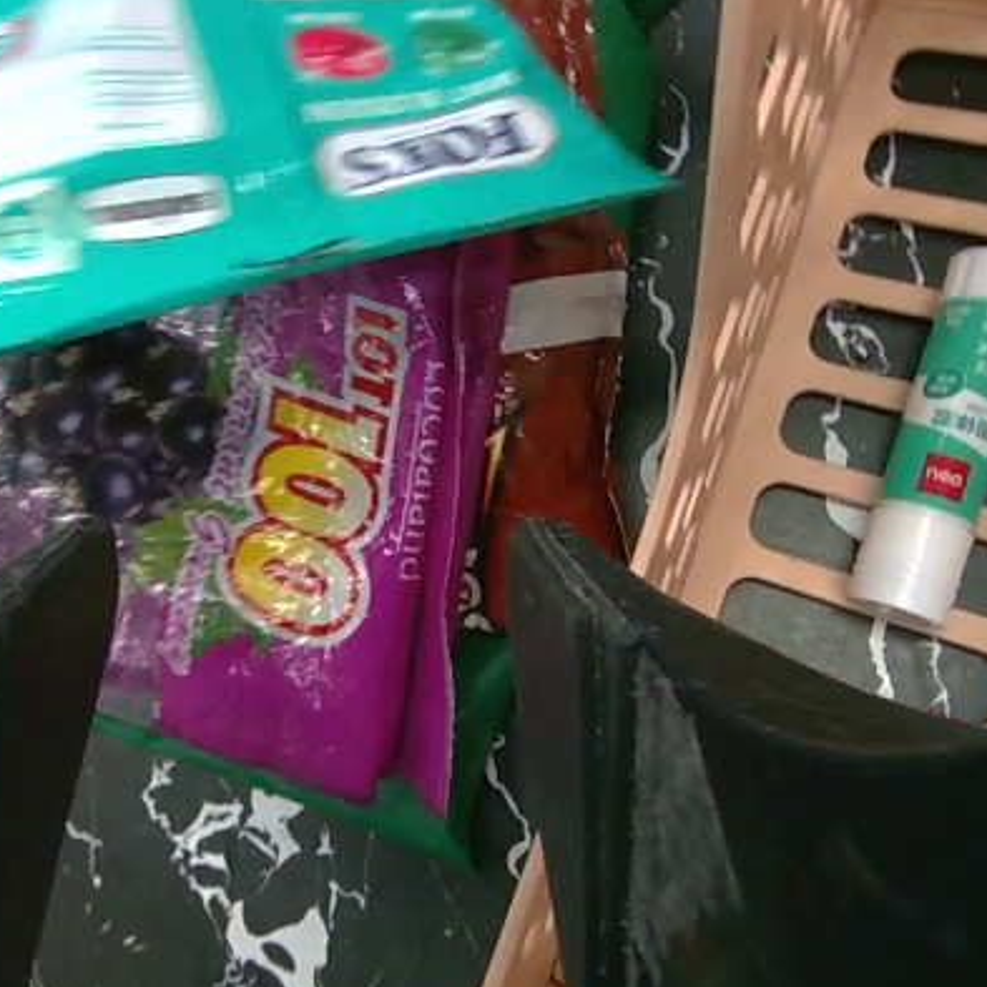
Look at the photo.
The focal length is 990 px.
How far away is the white-and-green tube from the hand's fingertips? Tell me briefly.
Approximately 14.0 cm.
